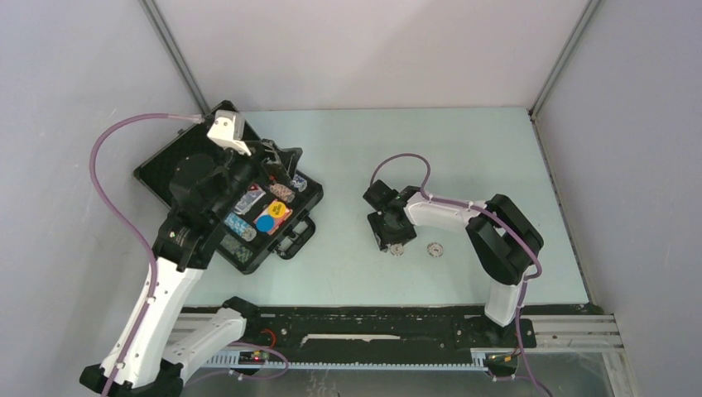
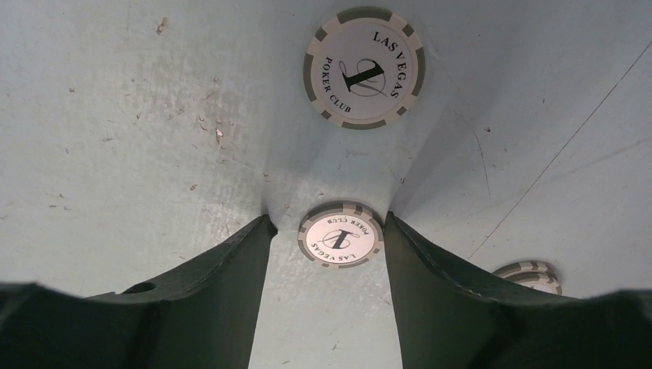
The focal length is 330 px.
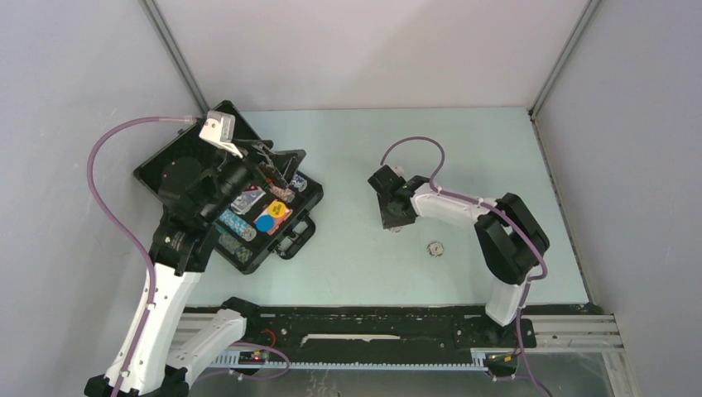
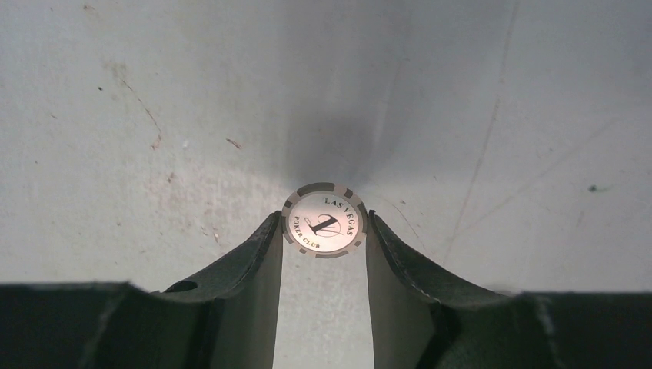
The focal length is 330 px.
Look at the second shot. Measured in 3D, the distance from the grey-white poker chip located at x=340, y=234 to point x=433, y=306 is three inches.
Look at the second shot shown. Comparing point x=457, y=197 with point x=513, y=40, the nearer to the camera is point x=513, y=40.
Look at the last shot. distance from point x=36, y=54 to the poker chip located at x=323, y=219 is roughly five inches
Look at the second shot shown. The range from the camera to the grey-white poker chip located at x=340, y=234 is six inches.
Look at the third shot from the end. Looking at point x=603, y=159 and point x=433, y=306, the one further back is point x=603, y=159.
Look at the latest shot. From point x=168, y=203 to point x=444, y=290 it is six inches.
